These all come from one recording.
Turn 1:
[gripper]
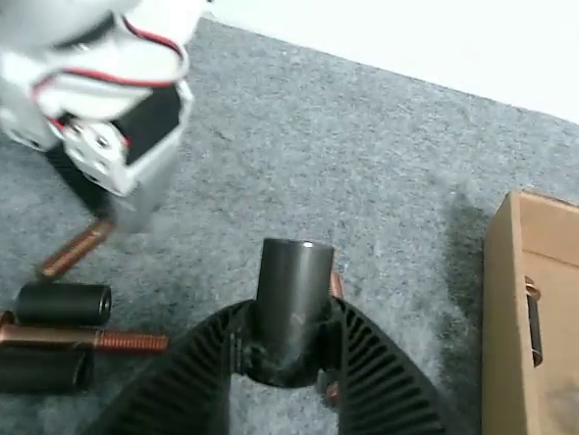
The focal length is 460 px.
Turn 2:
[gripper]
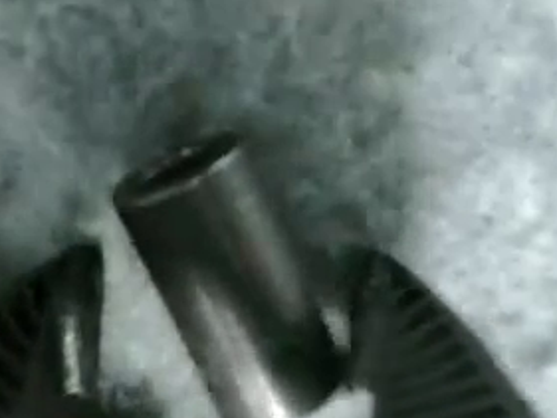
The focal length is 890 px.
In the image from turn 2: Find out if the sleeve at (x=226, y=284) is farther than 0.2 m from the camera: No.
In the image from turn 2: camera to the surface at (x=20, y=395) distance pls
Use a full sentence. Relative to the camera, the surface at (x=20, y=395) sits at a depth of 0.100 m.
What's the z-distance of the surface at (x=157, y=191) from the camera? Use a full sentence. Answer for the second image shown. The surface at (x=157, y=191) has a depth from the camera of 0.113 m.
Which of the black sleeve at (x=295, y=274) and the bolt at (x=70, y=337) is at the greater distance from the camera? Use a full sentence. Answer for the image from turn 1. Looking at the black sleeve at (x=295, y=274) and the bolt at (x=70, y=337), the one further back is the bolt.
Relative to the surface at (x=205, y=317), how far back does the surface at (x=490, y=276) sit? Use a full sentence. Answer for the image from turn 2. The surface at (x=490, y=276) is farther from the camera than the surface at (x=205, y=317) by 0.020 m.
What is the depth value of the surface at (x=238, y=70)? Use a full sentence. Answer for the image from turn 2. The surface at (x=238, y=70) appears at a camera distance of 0.124 m.
